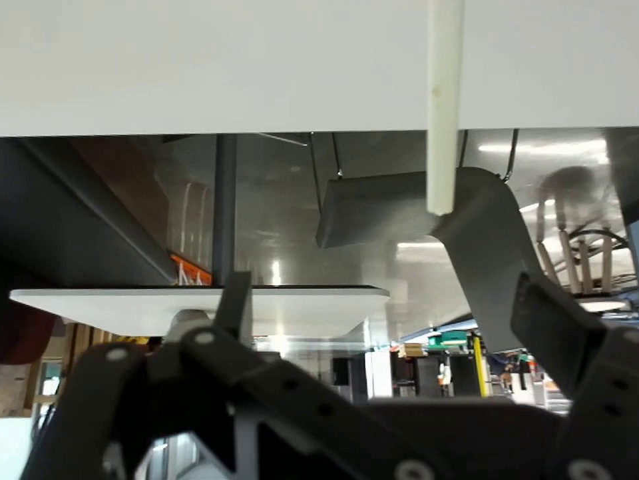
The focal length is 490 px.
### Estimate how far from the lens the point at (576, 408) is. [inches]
approximately 3.5 in

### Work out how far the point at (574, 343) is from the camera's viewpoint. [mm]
approximately 132 mm

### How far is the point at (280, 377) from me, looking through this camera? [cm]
approximately 9.4 cm

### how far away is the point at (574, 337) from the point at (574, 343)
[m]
approximately 0.002 m

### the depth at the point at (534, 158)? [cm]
approximately 209.9 cm

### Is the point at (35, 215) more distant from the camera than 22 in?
yes

